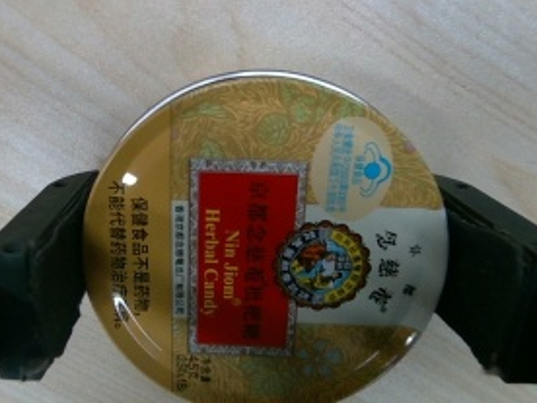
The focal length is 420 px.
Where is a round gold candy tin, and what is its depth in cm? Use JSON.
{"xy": [265, 232], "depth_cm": 7.0}
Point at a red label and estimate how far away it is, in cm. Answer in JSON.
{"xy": [248, 201], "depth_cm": 6.8}
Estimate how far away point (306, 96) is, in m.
0.065
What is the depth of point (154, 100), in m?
0.098
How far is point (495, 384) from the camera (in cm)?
11.4
